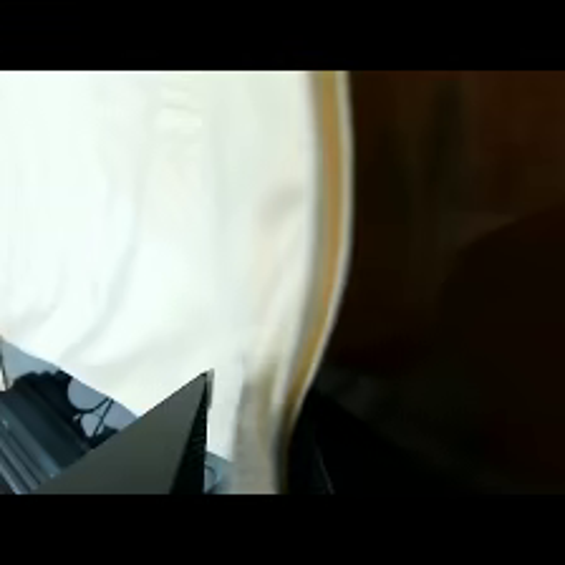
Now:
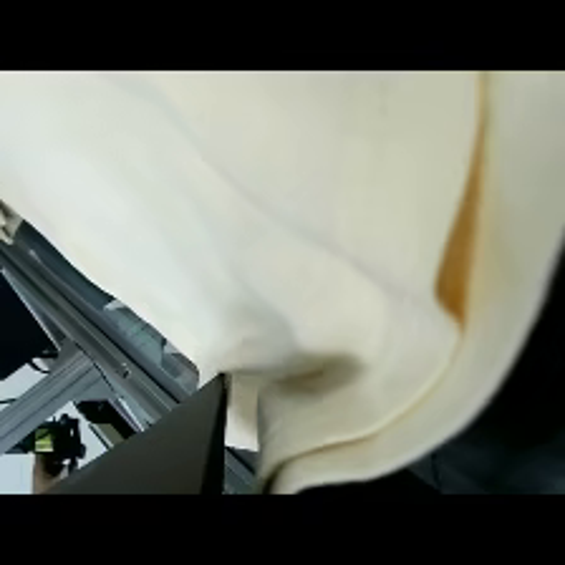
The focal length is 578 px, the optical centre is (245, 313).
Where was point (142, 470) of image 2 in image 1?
on the gripper
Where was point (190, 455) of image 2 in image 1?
on the gripper
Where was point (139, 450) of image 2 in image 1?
on the gripper
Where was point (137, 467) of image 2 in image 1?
on the gripper
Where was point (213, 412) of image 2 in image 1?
on the gripper
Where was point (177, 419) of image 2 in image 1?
on the gripper
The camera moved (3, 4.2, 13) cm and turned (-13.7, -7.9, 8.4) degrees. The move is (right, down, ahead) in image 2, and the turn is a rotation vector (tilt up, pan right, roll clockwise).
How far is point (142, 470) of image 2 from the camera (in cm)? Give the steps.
In image 1: it moves with the camera, so can't triangulate
Depth ≈ 10.6 cm
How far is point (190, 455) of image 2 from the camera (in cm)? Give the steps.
In image 1: it moves with the camera, so can't triangulate
Depth ≈ 11.4 cm
